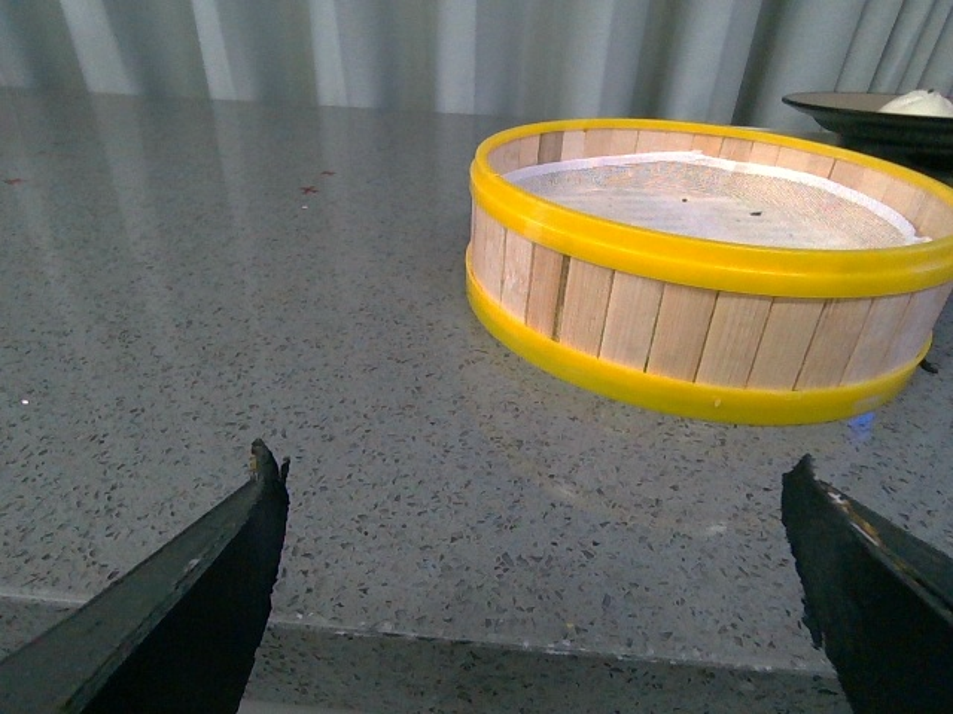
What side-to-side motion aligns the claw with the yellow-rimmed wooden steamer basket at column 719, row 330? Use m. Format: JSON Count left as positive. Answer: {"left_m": -0.074}
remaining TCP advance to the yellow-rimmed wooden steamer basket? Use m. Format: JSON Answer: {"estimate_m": 0.102}
